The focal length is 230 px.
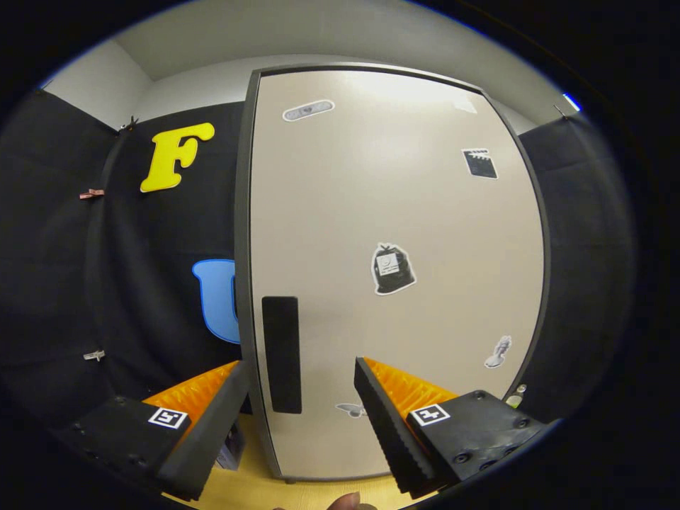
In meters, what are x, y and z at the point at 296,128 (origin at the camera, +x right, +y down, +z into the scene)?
(-0.040, -0.155, 0.210)

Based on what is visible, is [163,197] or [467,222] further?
[163,197]

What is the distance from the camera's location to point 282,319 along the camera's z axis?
0.638 feet

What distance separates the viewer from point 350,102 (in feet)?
0.697

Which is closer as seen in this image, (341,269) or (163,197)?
(341,269)

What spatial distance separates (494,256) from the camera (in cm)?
20.9

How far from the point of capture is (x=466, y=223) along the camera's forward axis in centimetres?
21.0

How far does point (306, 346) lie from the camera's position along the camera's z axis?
0.654ft

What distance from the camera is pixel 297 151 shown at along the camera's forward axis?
20.9cm

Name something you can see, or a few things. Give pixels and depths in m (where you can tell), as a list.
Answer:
- wooden floor (261,489)
- shoe cabinet door (395,212): 0.209 m
- person (347,501)

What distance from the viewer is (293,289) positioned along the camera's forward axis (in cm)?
20.3

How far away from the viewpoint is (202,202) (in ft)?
1.991

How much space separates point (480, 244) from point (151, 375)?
0.897 meters

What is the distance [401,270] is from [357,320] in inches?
2.60

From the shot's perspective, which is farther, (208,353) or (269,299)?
(208,353)

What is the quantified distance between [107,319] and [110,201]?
47.9 cm

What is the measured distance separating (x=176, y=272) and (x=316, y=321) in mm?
579

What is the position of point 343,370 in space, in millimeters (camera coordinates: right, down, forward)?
(7, 129, 201)
